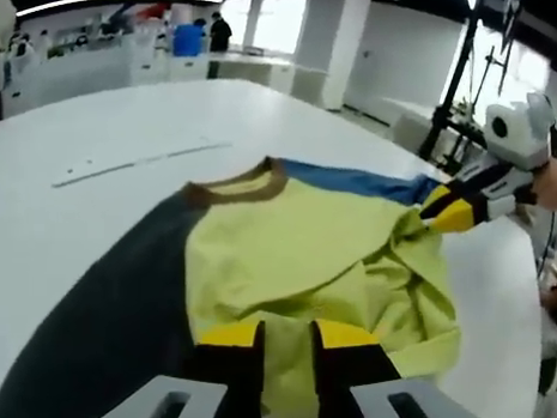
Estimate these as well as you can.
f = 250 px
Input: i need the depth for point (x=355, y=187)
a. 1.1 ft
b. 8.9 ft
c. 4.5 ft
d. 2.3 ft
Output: a.
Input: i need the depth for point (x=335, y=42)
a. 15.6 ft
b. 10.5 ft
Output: b.
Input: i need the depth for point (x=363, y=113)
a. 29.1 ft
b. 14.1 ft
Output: b.
